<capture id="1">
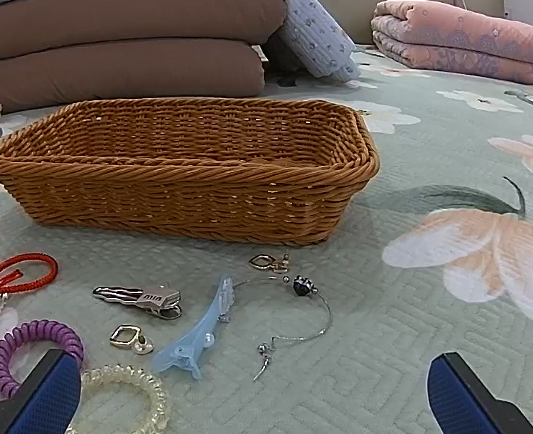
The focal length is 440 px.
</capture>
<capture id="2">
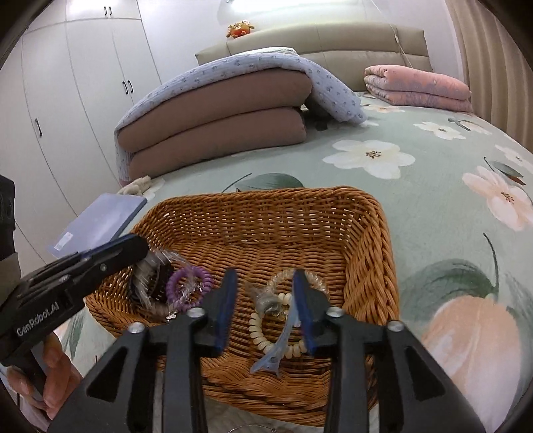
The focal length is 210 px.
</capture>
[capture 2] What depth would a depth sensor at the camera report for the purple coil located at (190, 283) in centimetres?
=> 18.2 cm
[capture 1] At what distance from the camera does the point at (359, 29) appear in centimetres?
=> 167.9 cm
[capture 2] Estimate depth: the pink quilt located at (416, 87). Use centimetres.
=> 64.6 cm
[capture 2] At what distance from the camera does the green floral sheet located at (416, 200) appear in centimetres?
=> 23.4 cm
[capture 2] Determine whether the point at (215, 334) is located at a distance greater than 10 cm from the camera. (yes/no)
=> No
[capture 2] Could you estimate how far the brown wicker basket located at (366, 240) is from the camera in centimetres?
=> 14.8 cm
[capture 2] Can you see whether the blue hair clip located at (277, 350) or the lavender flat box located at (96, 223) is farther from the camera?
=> The lavender flat box
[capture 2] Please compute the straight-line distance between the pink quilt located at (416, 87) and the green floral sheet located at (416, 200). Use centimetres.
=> 94.6 cm
